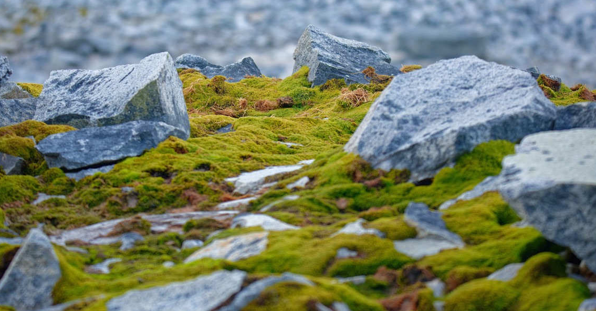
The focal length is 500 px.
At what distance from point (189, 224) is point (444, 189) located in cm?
446

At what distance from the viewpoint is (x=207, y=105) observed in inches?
941

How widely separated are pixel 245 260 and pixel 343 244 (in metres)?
1.31

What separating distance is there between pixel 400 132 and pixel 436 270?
426 cm

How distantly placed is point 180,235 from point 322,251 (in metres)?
2.83

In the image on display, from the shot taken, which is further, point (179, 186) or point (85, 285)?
point (179, 186)

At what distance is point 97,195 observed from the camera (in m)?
10.5

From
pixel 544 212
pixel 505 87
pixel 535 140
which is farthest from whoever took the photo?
pixel 505 87

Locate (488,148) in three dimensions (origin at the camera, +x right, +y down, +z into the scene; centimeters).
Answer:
(342, -12, 901)

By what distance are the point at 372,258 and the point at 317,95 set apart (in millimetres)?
18018

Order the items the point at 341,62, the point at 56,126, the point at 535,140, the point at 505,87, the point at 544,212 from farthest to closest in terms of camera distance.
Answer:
the point at 341,62 → the point at 56,126 → the point at 505,87 → the point at 535,140 → the point at 544,212

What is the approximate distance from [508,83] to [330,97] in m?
13.4

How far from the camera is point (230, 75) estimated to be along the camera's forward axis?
104 feet

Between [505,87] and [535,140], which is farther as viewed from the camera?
[505,87]

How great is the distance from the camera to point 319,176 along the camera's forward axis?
1033 centimetres

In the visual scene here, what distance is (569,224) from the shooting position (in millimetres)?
5312

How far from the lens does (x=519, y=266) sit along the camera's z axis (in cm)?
589

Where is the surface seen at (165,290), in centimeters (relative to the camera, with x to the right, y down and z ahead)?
(-147, 150, 552)

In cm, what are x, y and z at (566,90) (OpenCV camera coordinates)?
(1358, -329, 2533)

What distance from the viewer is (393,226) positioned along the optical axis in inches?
277

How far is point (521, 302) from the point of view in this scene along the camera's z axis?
530cm

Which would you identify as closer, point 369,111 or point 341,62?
point 369,111

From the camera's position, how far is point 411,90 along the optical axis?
11.3 meters
